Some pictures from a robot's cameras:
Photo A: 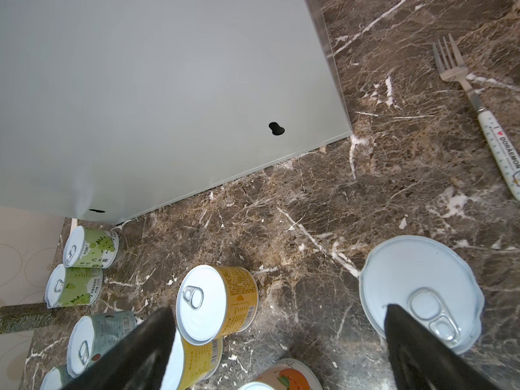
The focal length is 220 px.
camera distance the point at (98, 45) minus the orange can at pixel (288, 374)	-47 mm
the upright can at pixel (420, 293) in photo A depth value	143 mm
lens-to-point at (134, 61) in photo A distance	171 mm
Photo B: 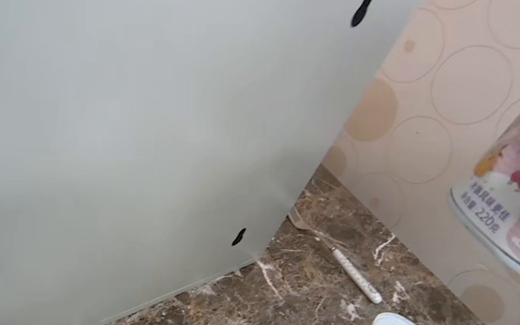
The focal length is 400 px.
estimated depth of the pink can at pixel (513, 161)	199 mm
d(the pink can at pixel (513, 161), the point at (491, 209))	21 mm
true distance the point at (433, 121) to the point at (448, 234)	174 mm
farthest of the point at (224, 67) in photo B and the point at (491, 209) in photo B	The point at (224, 67) in photo B
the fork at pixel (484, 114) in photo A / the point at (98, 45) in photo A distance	318 mm
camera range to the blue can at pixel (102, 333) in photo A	351 mm
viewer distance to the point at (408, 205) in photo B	744 mm
